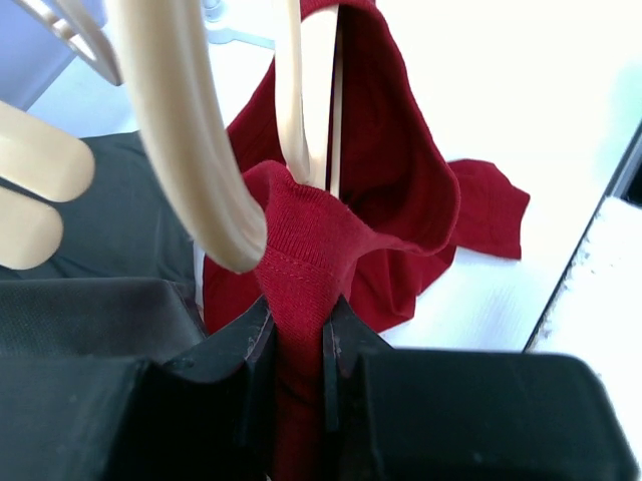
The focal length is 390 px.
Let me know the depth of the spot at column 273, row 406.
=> The camera is 10.6cm from the spot at column 273, row 406.
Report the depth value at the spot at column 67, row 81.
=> Somewhere near 55.9cm.
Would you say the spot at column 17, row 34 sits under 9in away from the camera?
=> no
